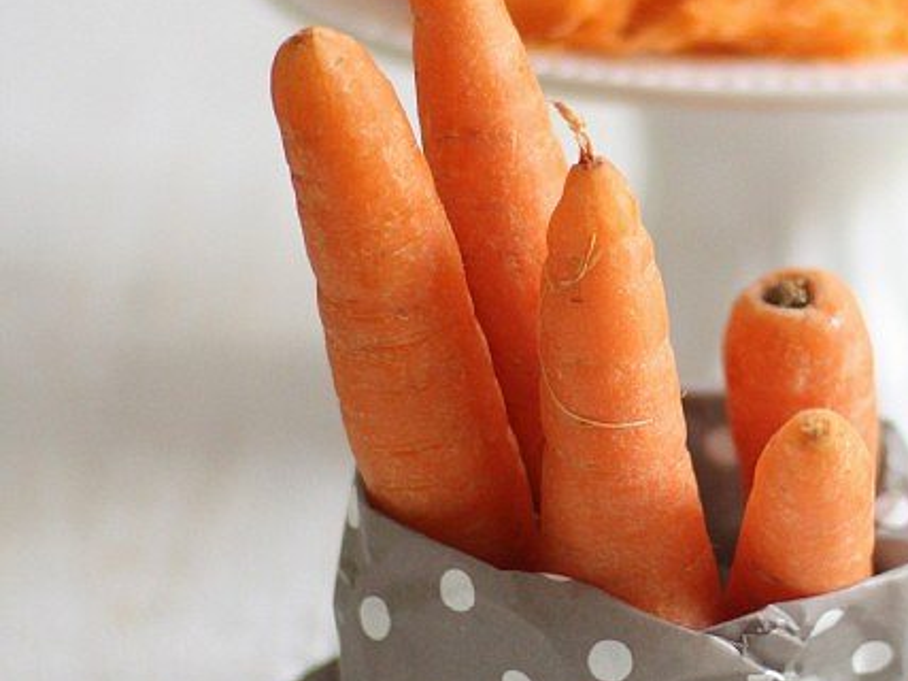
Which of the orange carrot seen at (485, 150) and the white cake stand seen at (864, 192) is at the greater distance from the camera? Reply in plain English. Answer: the white cake stand
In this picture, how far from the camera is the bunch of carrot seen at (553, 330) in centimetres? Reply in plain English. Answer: Depth: 72.7 cm.
